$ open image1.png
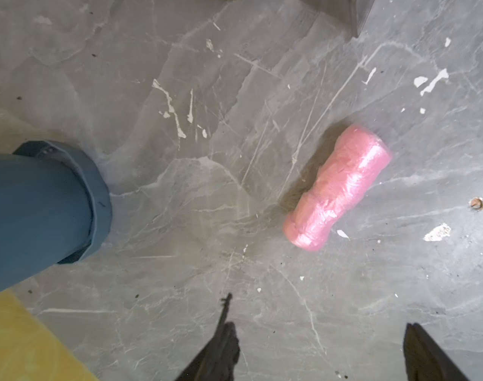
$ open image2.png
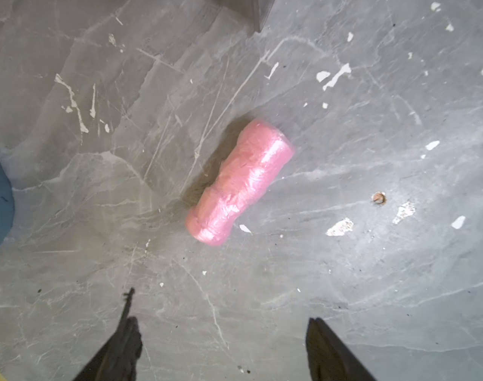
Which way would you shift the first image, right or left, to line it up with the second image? Left.
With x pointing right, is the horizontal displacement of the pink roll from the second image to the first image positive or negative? Positive.
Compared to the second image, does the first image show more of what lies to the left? Yes.
